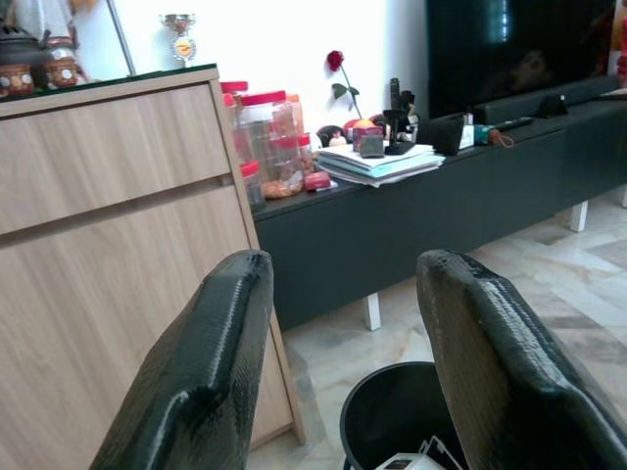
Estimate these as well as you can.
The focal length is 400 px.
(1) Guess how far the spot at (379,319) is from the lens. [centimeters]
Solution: It's about 137.1 centimeters away.
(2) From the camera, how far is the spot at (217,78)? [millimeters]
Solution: I'd estimate 690 millimeters.
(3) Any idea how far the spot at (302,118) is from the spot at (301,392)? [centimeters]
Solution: Looks like 81.3 centimeters.
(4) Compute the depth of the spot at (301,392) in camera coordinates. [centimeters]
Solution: 117.3 centimeters or so.
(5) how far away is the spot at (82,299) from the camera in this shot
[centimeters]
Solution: The camera is 69.4 centimeters from the spot at (82,299).
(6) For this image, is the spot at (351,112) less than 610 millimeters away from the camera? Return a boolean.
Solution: false
